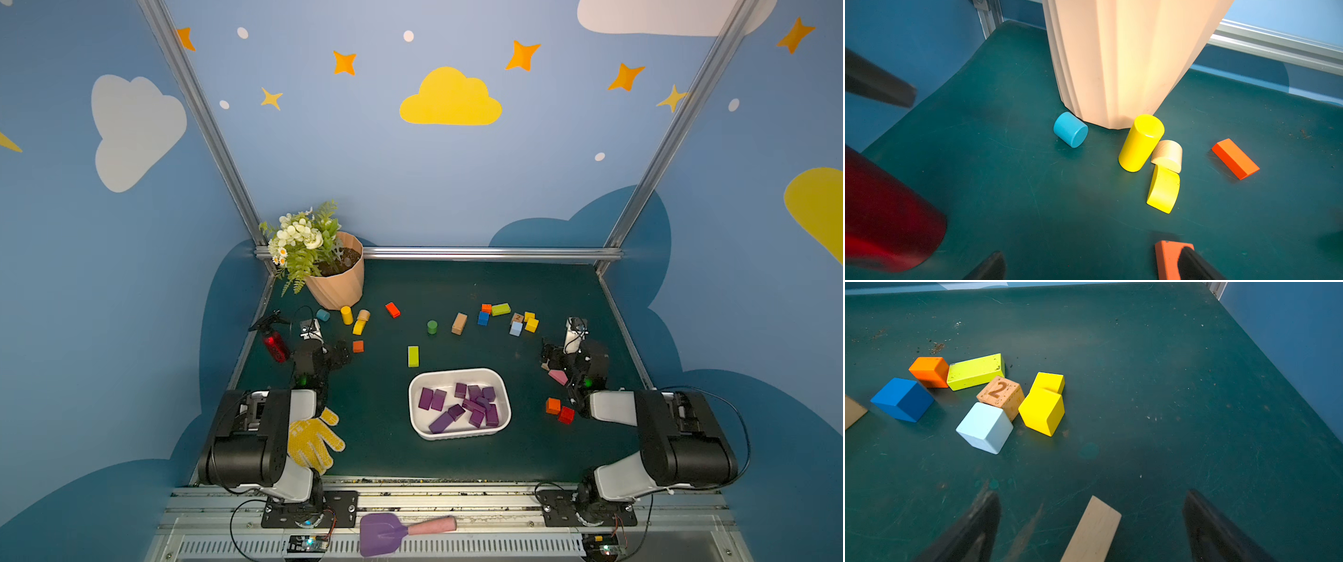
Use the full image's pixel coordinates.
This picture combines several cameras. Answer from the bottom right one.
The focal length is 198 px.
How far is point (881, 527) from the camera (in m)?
0.15
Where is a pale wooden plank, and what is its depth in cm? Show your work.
Position in the image: (1088, 537)
Edge pixels: (1072, 536), (1107, 553)
Span in the image = sqrt((1107 - 1072)**2 + (553 - 536)**2) = 39 px
Real span ~ 2.5 cm
Distance = focal length * real span / span in the image = 198 * 2.5 / 39 = 12.7 cm
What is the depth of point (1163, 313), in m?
0.33
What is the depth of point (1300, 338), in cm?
25.7
